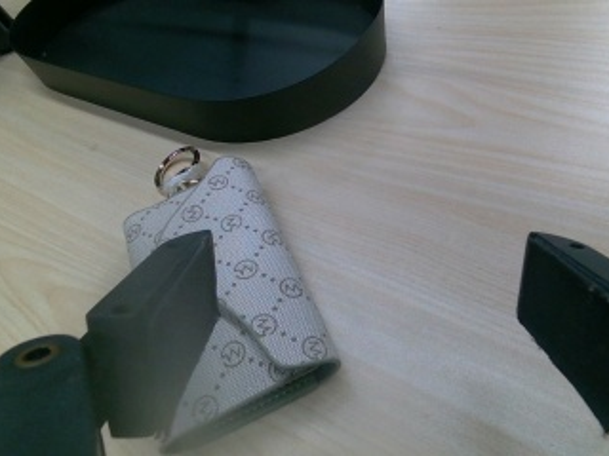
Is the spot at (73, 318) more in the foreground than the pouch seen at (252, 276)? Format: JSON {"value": false}
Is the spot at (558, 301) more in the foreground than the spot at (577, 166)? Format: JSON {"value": true}
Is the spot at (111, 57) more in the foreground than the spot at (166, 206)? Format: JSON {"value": false}
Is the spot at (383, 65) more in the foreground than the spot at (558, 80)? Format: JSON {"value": false}
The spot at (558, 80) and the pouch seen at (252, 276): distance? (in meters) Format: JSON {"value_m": 0.19}
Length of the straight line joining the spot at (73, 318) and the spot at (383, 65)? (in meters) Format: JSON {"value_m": 0.21}
